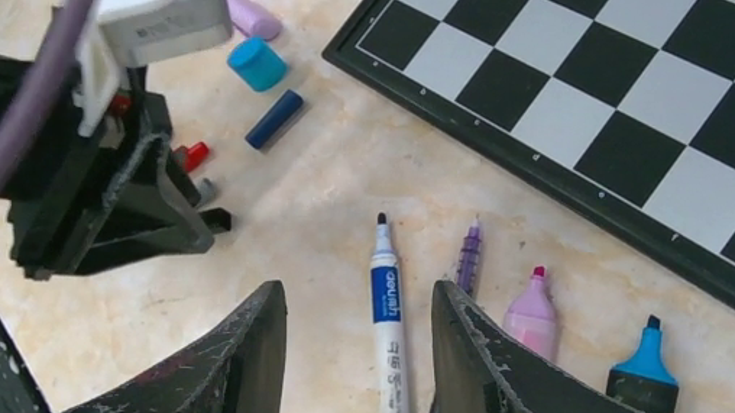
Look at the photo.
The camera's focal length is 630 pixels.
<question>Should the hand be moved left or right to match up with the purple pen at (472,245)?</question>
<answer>right</answer>
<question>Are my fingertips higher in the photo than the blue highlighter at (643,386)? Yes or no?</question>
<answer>Yes.</answer>
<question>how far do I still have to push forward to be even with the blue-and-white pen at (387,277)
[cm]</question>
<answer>9.6</answer>
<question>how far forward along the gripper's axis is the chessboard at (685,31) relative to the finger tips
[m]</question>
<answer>0.171</answer>
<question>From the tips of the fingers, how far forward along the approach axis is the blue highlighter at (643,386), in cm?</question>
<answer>3.0</answer>
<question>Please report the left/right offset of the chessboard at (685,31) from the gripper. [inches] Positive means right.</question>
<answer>5.9</answer>
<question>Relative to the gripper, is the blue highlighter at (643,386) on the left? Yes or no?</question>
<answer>No.</answer>
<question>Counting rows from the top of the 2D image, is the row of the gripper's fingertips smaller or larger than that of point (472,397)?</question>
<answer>Smaller.</answer>
